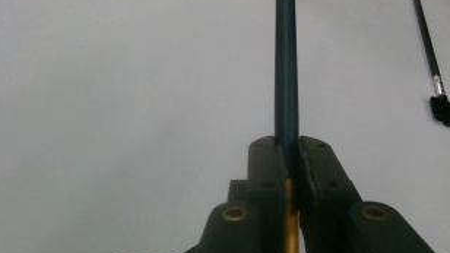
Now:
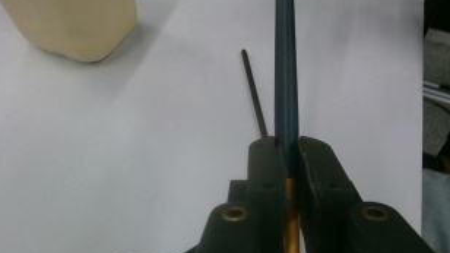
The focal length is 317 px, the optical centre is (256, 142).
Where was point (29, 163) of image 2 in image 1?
[232, 29]
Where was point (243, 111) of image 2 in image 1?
[414, 44]
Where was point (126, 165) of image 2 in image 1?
[312, 56]
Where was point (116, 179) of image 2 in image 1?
[304, 63]
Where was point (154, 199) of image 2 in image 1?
[336, 89]
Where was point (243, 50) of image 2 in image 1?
out of view
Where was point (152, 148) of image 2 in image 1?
[334, 49]
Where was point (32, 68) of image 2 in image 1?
out of view
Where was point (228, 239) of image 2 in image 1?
on the gripper
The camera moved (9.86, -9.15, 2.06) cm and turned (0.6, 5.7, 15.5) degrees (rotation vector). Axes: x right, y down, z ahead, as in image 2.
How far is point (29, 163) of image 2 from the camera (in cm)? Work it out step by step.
In image 1: (232, 29)
Lens distortion: small
Without the rotation = (232, 29) rotated by (-0.6, -5.7, -15.5) degrees = (171, 46)
Shift in x = 171 − 29 = 142 px
Pixels from centre = 171 − 256 = -85 px
Depth = (focal length × move right − pixels from centre × move ahead) / shift = (317 × 9.86 − (-85) × 2.06) / 142 = (3125.62 − (-175.1)) / 142 = 3300.72 / 142 = 23.2 cm
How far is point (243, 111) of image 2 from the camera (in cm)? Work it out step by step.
In image 1: (414, 44)
Lens distortion: small
Without the rotation = (414, 44) rotated by (-0.6, -5.7, -15.5) degrees = (347, 18)
Shift in x = 347 − 243 = 104 px
Pixels from centre = 347 − 256 = 91 px
Depth = (focal length × move right − pixels from centre × move ahead) / shift = (317 × 9.86 − 91 × 2.06) / 104 = (3125.62 − 187.46) / 104 = 2938.16 / 104 = 28.3 cm
